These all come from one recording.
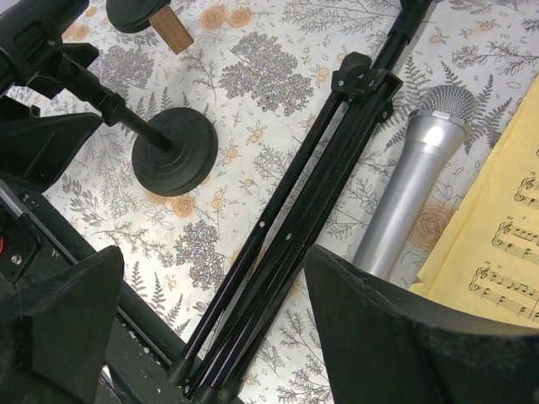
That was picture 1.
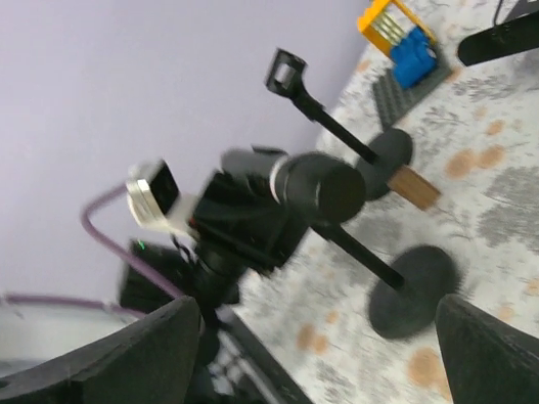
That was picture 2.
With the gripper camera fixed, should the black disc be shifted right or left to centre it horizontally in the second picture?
left
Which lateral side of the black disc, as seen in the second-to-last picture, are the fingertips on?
right
